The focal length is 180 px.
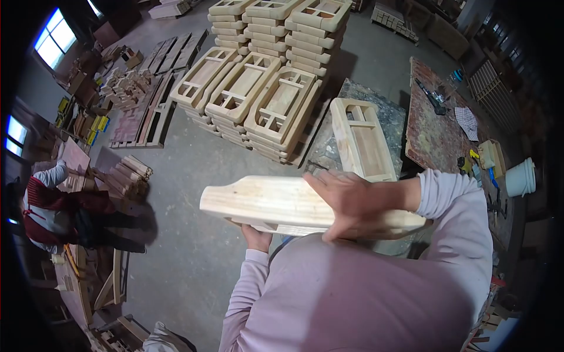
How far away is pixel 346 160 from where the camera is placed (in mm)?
730

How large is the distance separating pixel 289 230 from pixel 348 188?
0.297 metres

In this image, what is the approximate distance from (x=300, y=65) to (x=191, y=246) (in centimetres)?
155.6

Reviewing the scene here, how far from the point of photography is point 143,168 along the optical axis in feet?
4.483

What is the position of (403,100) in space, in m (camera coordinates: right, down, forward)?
(1.413, -0.838, 1.633)

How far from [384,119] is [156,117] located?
194.7 cm

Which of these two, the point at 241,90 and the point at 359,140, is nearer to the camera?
the point at 359,140

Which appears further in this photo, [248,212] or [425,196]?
[248,212]

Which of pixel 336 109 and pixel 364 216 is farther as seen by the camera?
pixel 336 109

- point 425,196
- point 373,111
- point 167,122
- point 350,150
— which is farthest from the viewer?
point 167,122

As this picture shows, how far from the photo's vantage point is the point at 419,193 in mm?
226

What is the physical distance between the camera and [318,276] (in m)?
0.249

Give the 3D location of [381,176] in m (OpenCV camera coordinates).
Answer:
(0.437, 0.020, 0.703)

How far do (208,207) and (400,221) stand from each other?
1.338 ft

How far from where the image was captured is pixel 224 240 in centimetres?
127.1

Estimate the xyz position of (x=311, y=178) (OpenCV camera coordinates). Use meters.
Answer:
(0.056, 0.012, 0.340)

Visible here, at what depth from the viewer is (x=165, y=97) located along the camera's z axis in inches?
61.01

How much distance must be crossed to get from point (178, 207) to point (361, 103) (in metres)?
1.502

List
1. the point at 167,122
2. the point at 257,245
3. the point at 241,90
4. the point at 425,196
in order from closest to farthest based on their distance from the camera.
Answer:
the point at 425,196, the point at 257,245, the point at 241,90, the point at 167,122

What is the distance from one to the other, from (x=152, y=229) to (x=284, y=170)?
1314mm

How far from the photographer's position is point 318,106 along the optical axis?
4.730ft

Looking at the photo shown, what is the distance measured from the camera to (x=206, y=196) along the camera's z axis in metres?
0.400

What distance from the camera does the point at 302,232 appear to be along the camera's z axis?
1.682 feet
